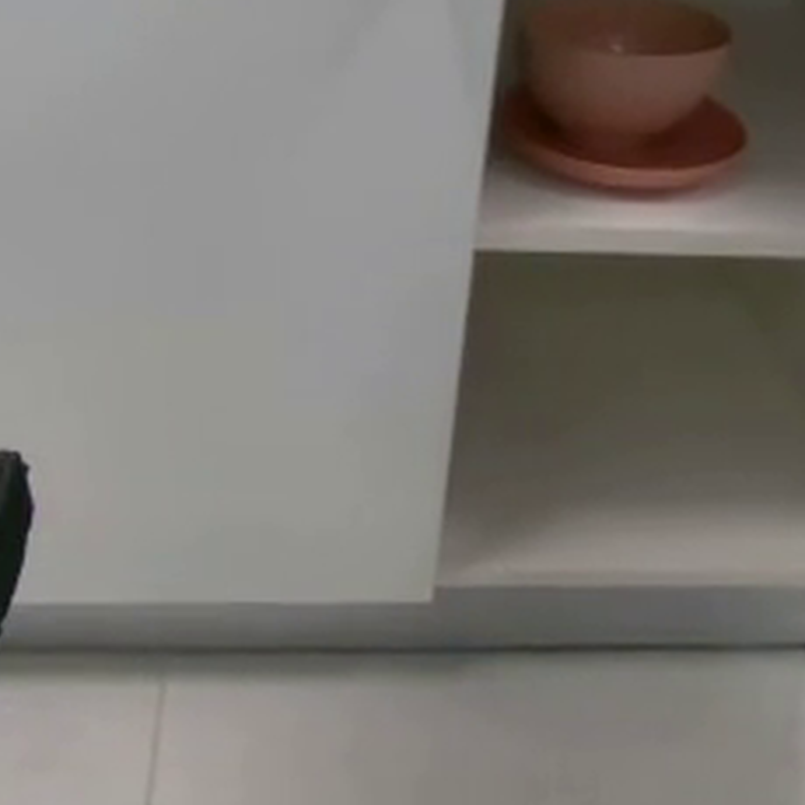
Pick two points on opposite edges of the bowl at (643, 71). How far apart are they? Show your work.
Real size ~ 12.4 cm
Edges: (526, 71), (719, 71)
Apparent size = 719 - 526 = 193 px
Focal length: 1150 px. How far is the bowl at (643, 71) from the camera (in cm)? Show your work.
Depth = focal length * real size / apparent size = 1150 * 12.4 / 193 = 73.9 cm
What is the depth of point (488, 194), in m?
0.728
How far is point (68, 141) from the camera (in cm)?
62.2
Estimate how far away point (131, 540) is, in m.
0.804
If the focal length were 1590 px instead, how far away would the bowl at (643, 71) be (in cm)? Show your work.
Depth = focal length * real size / apparent size = 1590 * 12.4 / 193 = 102.2 cm
